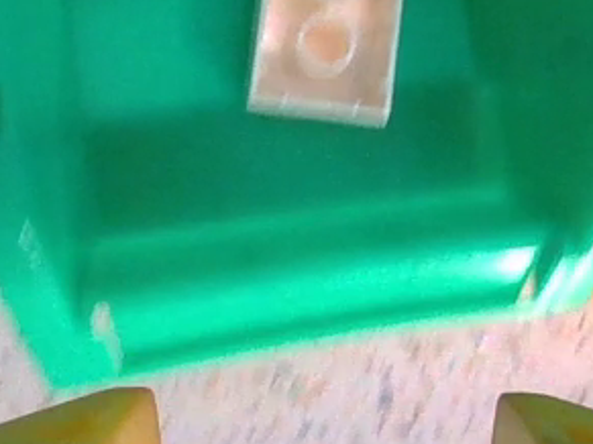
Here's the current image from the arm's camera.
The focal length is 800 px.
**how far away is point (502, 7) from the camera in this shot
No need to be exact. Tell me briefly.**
I'd estimate 178 mm.

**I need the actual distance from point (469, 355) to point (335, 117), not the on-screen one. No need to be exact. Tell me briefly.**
Just about 77 mm.

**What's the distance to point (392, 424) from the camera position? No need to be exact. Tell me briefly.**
Somewhere near 213 mm.

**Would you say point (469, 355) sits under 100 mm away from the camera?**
No

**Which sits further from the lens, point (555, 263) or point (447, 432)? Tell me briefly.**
Probably point (447, 432).

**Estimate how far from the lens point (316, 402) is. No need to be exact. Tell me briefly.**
About 209 mm.

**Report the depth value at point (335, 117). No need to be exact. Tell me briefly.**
Depth: 183 mm.

